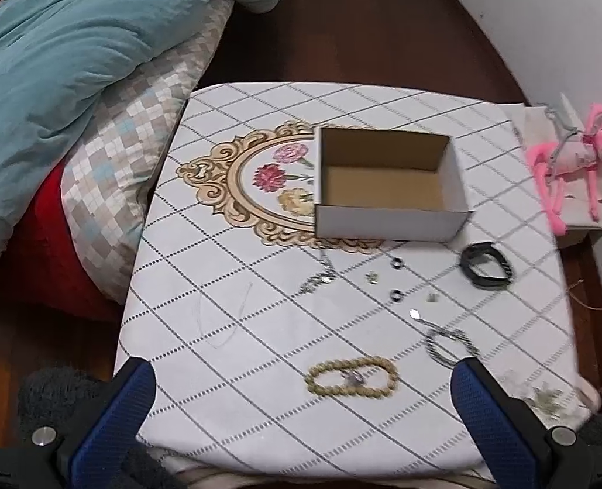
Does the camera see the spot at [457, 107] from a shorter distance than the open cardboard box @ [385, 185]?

No

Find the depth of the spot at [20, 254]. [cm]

47.3

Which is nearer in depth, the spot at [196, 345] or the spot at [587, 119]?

spot at [196, 345]

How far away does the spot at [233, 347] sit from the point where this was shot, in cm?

37.7

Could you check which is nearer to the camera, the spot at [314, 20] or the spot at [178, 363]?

spot at [178, 363]

